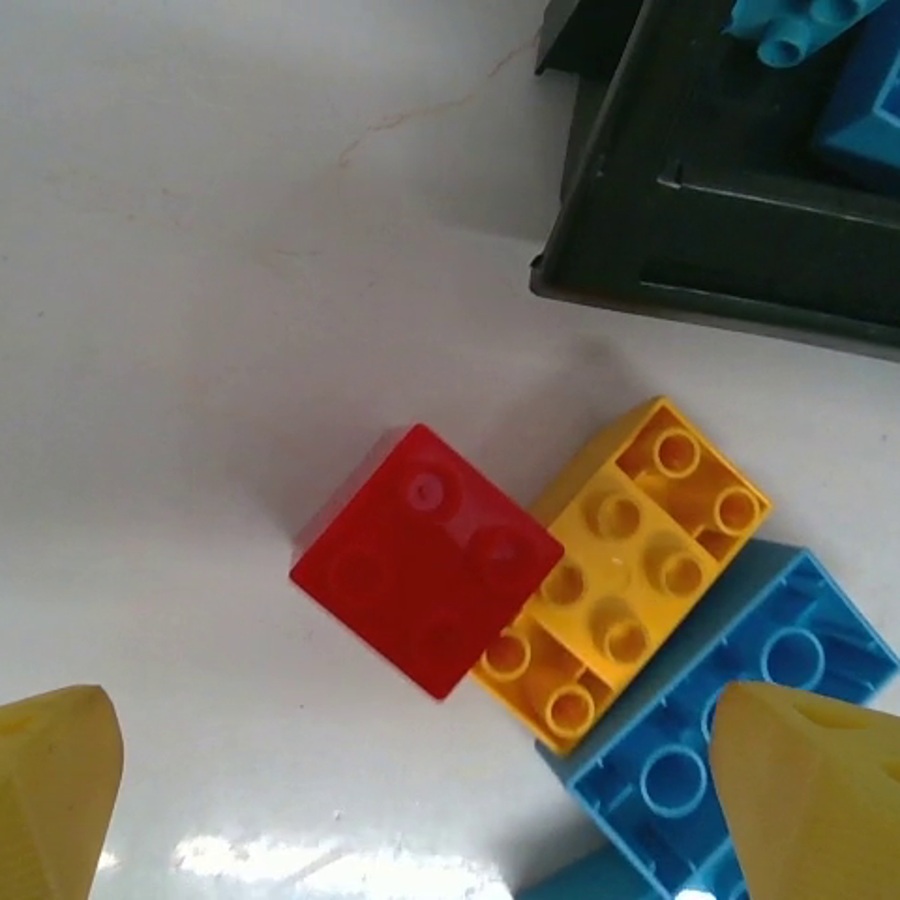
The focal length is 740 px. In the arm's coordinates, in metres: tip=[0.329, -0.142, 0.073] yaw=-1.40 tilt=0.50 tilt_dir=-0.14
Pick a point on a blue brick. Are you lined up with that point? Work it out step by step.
Blue brick: at (675, 780)
Where the gripper would land: (395, 684)
Gap right in the image ≈ 0.055 m
Gap up in the image ≈ -0.027 m
Image right, in the arm's axes = (cos(yaw), sin(yaw)) = (cos(-1.40), sin(-1.40)) = (0.170, -0.985)
Image up, in the arm's axes = (-sin(yaw), cos(yaw)) = (0.985, 0.170)
Move = gap right × image right + gap up × image up = 0.055 × (0.170, -0.985) + (-0.027) × (0.985, 0.170) = (-0.017, -0.059) m
Goal = tip + move = (0.329, -0.142) + (-0.017, -0.059) = (0.312, -0.201) m
Distance to move = √((-0.017)² + (-0.059)²) = 0.061 m
Lined up (within 0.02 m)? 0.061 ≥ 0.02, so no
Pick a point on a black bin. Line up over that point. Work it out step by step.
Black bin: at (739, 242)
Where the gripper would land: (395, 684)
Gap right in the image ≈ 0.055 m
Gap up in the image ≈ 0.068 m
Image right, in the arm's axes = (cos(yaw), sin(yaw)) = (cos(-1.40), sin(-1.40)) = (0.170, -0.985)
Image up, in the arm's axes = (-sin(yaw), cos(yaw)) = (0.985, 0.170)
Move = gap right × image right + gap up × image up = 0.055 × (0.170, -0.985) + 0.068 × (0.985, 0.170) = (0.076, -0.043) m
Goal = tip + move = (0.329, -0.142) + (0.076, -0.043) = (0.405, -0.185) m
Distance to move = √(0.076² + (-0.043)²) = 0.087 m
Lined up already (within 0.02 m)? 0.087 ≥ 0.02, so no
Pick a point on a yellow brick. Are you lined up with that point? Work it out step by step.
Yellow brick: at (629, 563)
Where the gripper would land: (395, 684)
Gap right in the image ≈ 0.046 m
Gap up in the image ≈ 0.014 m
Image right, in the arm's axes = (cos(yaw), sin(yaw)) = (cos(-1.40), sin(-1.40)) = (0.170, -0.985)
Image up, in the arm's axes = (-sin(yaw), cos(yaw)) = (0.985, 0.170)
Move = gap right × image right + gap up × image up = 0.046 × (0.170, -0.985) + 0.014 × (0.985, 0.170) = (0.022, -0.043) m
Goal = tip + move = (0.329, -0.142) + (0.022, -0.043) = (0.351, -0.185) m
Distance to move = √(0.022² + (-0.043)²) = 0.048 m
Lined up (within 0.02 m)? 0.048 ≥ 0.02, so no
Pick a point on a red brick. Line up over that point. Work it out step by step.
Red brick: at (426, 557)
Where the gripper would land: (395, 684)
Gap right in the image ≈ 0.004 m
Gap up in the image ≈ 0.019 m
Image right, in the arm's axes = (cos(yaw), sin(yaw)) = (cos(-1.40), sin(-1.40)) = (0.170, -0.985)
Image up, in the arm's axes = (-sin(yaw), cos(yaw)) = (0.985, 0.170)
Move = gap right × image right + gap up × image up = 0.004 × (0.170, -0.985) + 0.019 × (0.985, 0.170) = (0.019, -0.001) m
Goal = tip + move = (0.329, -0.142) + (0.019, -0.001) = (0.348, -0.143) m
Distance to move = √(0.019² + (-0.001)²) = 0.019 m
Lined up already (within 0.02 m)? 0.019 < 0.02, so yes
